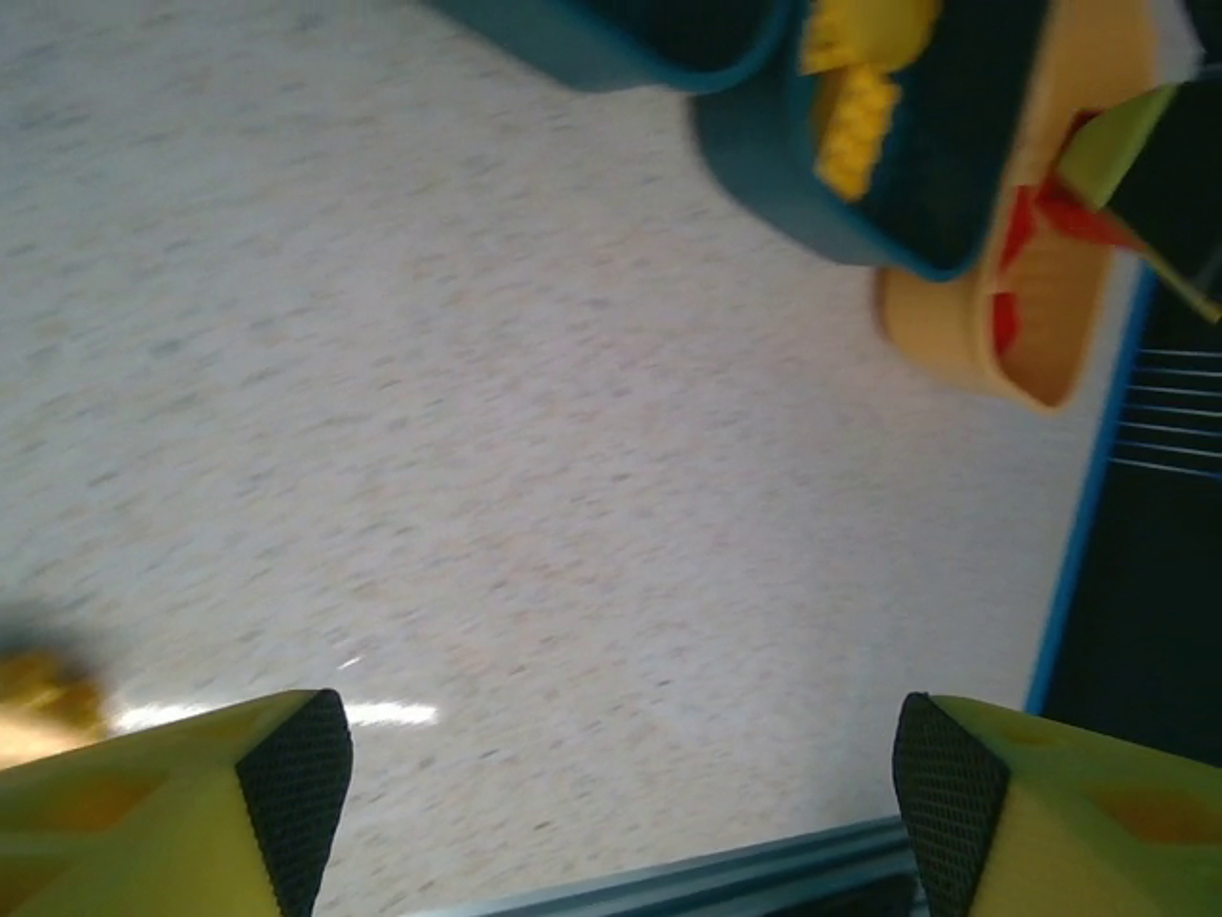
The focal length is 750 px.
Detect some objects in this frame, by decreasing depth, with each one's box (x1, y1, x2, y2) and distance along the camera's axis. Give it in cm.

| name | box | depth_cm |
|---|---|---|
| red object | [993, 292, 1020, 357] | 46.7 |
| red object | [999, 185, 1037, 273] | 45.4 |
| yellow object | [880, 0, 1155, 411] | 45.3 |
| teal plastic bin | [691, 0, 1048, 281] | 37.4 |
| yellow object | [811, 65, 899, 203] | 34.6 |
| teal plastic bin | [430, 0, 794, 94] | 26.6 |
| yellow object | [0, 650, 105, 770] | 18.1 |

